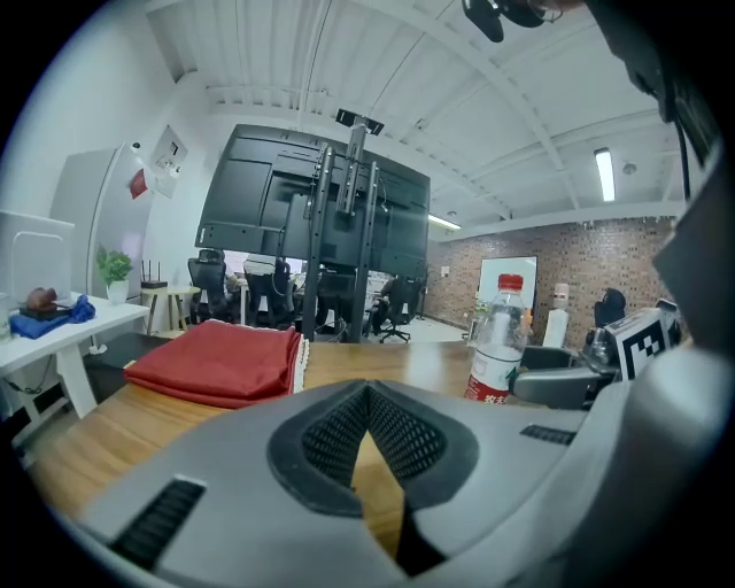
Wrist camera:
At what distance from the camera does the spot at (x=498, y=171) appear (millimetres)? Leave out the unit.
2234

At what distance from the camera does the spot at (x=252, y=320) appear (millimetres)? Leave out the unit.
1779

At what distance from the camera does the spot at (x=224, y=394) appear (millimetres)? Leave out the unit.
193

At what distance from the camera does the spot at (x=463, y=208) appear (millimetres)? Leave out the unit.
3884

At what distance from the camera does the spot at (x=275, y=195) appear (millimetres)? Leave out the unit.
737

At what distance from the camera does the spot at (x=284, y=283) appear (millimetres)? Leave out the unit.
1847

